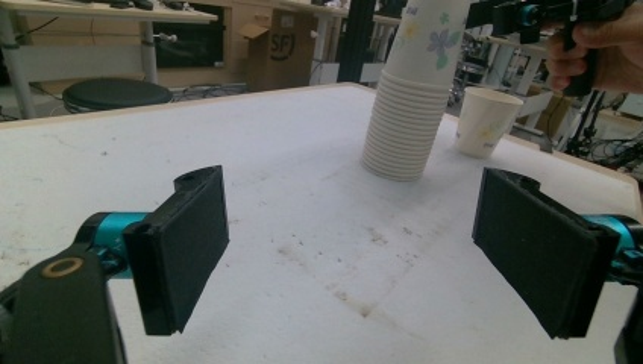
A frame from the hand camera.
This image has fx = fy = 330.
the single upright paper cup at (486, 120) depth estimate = 422 millimetres
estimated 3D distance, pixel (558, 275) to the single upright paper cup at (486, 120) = 398 millimetres
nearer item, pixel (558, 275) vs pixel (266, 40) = pixel (558, 275)
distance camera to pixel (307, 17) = 2554 millimetres
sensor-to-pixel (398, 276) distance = 224 millimetres
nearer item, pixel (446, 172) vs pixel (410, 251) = pixel (410, 251)
